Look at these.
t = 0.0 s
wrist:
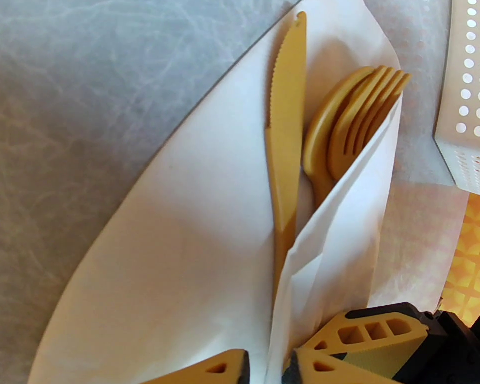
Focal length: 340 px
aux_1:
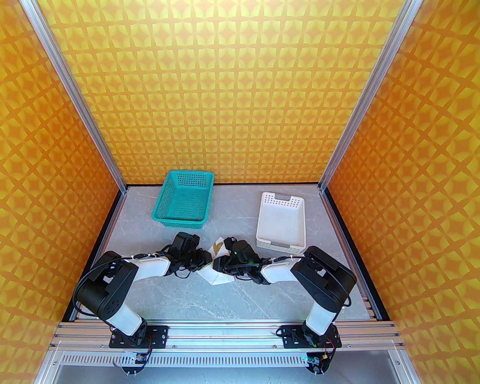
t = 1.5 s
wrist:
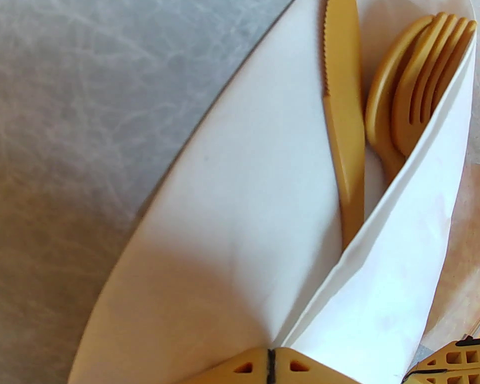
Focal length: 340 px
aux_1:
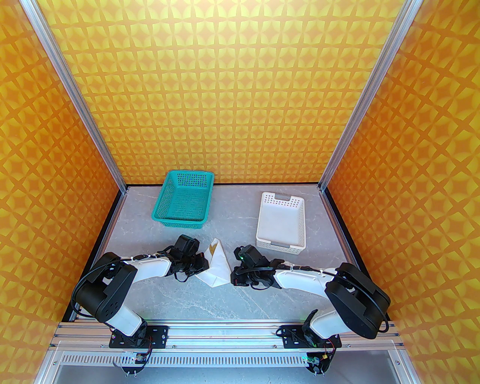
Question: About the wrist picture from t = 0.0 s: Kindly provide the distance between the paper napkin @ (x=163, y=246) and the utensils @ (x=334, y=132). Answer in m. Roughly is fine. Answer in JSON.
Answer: {"answer_m": 0.06}

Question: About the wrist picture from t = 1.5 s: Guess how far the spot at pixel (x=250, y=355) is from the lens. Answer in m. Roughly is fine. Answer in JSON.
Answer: {"answer_m": 0.08}

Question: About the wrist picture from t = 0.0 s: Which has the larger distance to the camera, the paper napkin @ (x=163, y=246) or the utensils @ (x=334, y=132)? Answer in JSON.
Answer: {"answer": "utensils"}

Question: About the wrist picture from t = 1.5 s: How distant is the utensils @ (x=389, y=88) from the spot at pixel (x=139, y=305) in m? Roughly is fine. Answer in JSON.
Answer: {"answer_m": 0.08}

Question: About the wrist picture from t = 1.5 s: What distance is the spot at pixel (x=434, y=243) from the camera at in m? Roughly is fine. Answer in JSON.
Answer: {"answer_m": 0.11}

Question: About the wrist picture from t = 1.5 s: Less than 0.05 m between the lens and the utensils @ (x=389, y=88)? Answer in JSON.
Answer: {"answer": false}

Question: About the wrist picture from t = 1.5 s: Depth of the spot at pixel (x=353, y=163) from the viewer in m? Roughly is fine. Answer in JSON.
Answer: {"answer_m": 0.08}

